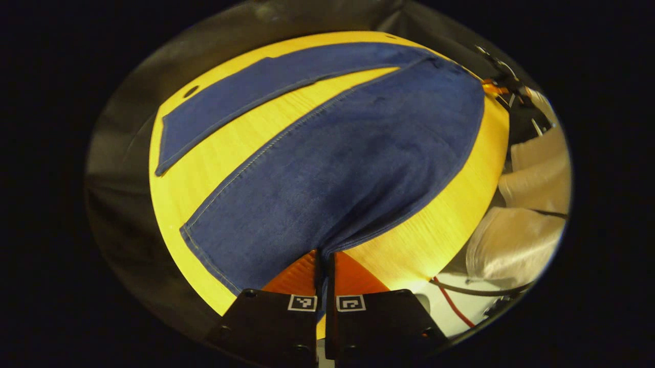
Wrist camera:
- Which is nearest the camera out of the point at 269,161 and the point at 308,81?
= point at 269,161
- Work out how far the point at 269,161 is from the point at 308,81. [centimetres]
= 16.3
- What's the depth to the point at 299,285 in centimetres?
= 8.1
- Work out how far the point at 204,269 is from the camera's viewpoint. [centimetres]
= 11.8
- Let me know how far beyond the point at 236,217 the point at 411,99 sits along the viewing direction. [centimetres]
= 5.3
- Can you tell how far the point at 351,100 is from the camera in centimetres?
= 17.9
